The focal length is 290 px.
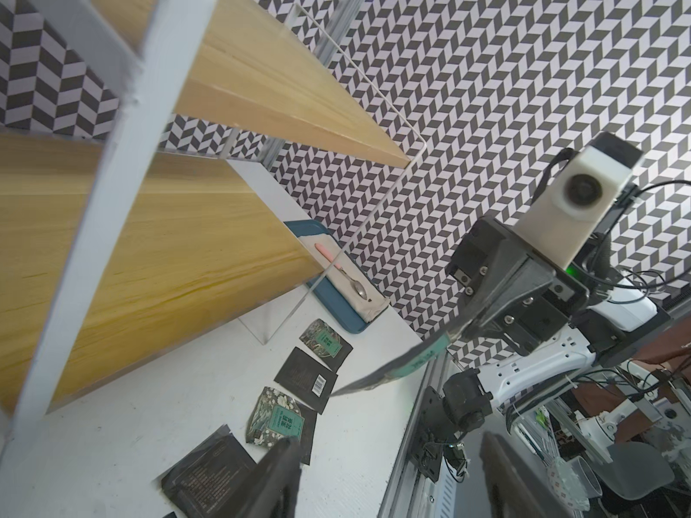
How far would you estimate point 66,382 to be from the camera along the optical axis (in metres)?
0.17

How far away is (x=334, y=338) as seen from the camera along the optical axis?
1.906 feet

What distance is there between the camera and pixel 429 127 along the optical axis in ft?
2.41

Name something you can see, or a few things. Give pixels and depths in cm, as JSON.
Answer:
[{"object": "table", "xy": [350, 445], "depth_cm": 43.7}]

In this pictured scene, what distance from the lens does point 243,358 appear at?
1.418ft

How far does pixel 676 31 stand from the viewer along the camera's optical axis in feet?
1.68

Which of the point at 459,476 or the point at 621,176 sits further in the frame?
the point at 459,476

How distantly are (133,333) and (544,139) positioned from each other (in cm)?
79.9

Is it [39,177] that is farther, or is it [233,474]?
[233,474]

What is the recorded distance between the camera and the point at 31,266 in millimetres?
193

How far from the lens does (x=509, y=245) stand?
0.654 feet

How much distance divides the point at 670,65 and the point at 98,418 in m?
1.03

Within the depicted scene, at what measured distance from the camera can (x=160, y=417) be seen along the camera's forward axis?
0.33 m

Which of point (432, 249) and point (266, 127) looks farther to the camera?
point (432, 249)

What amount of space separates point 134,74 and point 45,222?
0.645 feet

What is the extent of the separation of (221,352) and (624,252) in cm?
86.6

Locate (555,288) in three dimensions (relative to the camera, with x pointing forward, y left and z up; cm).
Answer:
(20.3, -15.9, -2.1)

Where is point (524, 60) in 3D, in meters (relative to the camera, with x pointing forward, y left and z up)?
(0.625, -0.397, 0.412)
